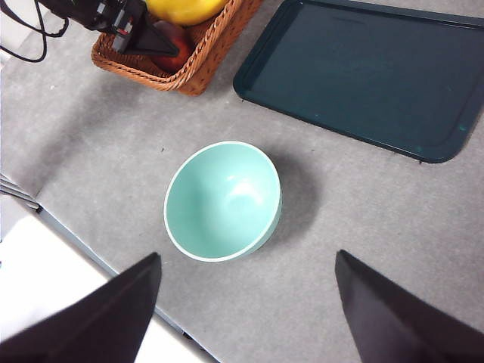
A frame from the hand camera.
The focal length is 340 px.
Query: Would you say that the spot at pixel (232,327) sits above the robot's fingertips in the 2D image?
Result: no
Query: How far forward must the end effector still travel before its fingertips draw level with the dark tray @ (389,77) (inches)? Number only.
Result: 10.7
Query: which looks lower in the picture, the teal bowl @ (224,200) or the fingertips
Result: the fingertips
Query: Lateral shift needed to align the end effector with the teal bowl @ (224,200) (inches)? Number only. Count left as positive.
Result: 1.1
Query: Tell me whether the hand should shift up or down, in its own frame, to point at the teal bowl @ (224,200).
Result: down
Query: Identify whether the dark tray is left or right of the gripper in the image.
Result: right
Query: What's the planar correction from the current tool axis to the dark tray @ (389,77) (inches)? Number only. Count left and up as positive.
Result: (-5.8, 1.7)
